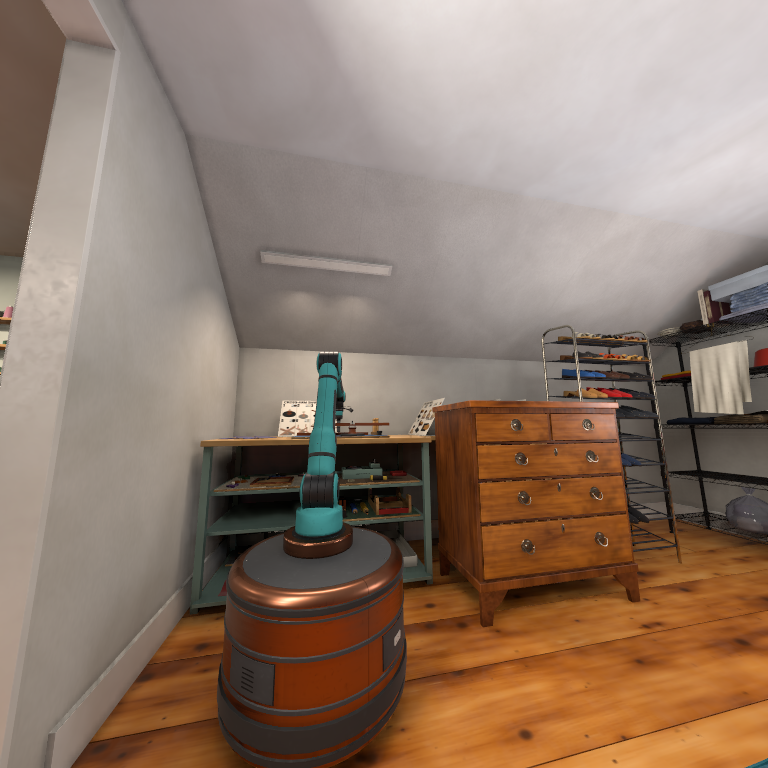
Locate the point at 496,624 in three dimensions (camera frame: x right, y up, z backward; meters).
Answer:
(0.506, -1.082, -1.296)

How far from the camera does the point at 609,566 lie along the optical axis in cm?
145.0

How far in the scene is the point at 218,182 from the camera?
1.451 metres

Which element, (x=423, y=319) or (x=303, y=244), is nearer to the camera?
(x=303, y=244)

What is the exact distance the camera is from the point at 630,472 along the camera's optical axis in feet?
9.218

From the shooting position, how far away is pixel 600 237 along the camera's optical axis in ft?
6.278

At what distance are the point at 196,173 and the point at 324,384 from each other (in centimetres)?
122.8

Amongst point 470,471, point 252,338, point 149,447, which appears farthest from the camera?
point 252,338

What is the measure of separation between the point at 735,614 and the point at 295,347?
2885 millimetres

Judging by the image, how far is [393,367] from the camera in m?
2.465

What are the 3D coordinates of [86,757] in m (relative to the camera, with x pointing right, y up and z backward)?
(-0.808, -1.014, -0.782)

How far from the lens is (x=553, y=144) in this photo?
4.473ft

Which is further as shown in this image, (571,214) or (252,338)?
(252,338)

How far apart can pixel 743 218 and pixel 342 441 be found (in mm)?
2922

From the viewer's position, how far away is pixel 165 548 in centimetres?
122.9

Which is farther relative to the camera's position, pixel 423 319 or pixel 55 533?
pixel 423 319

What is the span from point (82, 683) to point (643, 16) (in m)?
2.651

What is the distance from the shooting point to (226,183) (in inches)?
57.39

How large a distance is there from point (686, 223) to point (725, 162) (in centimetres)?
52.3

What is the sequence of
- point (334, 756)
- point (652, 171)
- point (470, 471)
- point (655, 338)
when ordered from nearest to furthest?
1. point (334, 756)
2. point (470, 471)
3. point (652, 171)
4. point (655, 338)

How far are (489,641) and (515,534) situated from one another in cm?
43.6

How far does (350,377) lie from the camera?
237.5cm

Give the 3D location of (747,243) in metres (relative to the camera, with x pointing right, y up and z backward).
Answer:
(2.629, 1.016, -2.083)
